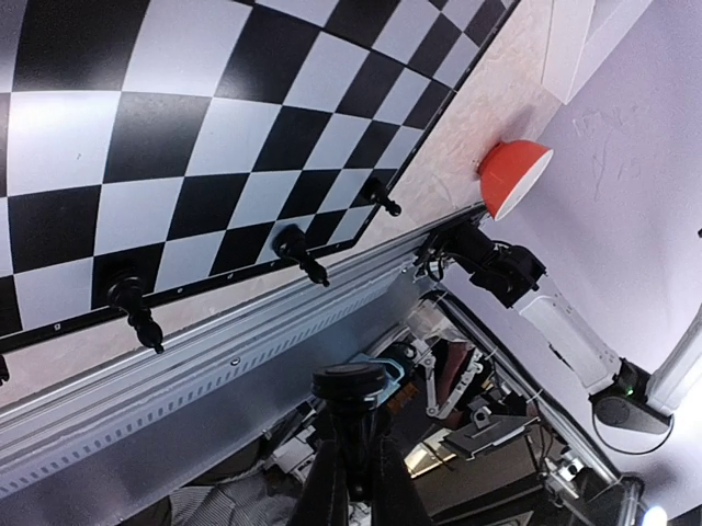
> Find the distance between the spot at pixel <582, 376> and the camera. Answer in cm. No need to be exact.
45 cm
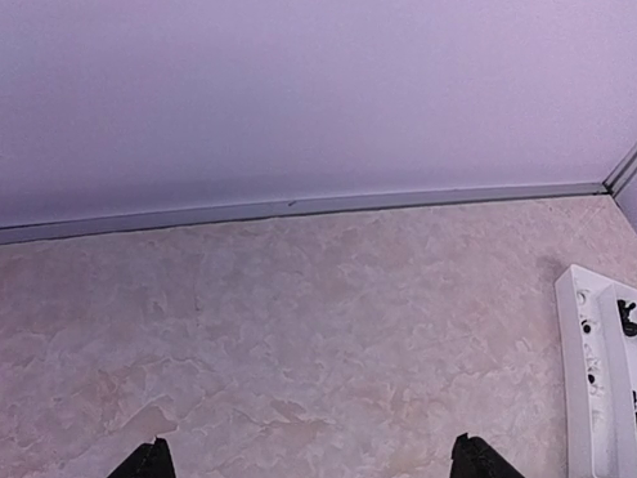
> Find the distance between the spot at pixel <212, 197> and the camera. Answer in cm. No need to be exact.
49 cm
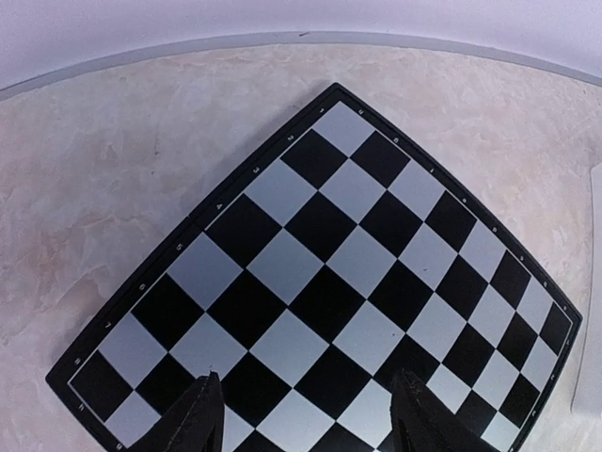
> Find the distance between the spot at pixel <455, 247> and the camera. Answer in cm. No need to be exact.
20 cm
